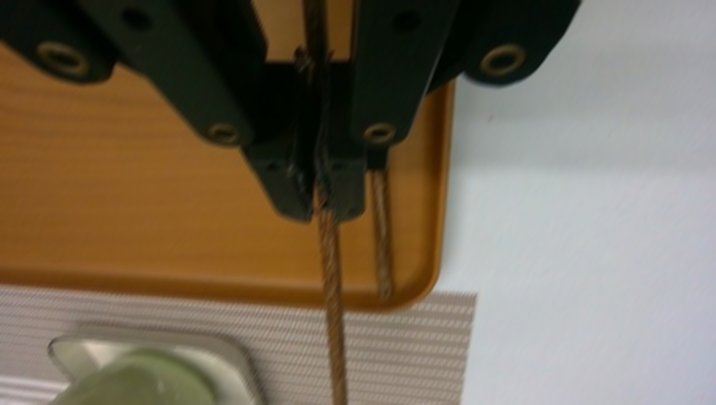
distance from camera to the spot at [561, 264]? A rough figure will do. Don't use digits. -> Seven inches.
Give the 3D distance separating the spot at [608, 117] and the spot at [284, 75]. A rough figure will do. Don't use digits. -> Five inches.
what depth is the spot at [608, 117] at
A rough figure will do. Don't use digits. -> Five inches.
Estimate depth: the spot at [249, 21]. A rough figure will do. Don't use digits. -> Three inches.
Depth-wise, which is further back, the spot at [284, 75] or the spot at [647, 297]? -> The spot at [647, 297].
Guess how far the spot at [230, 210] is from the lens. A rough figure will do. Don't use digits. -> Seven inches.
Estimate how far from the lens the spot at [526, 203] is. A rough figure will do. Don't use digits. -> Six inches.
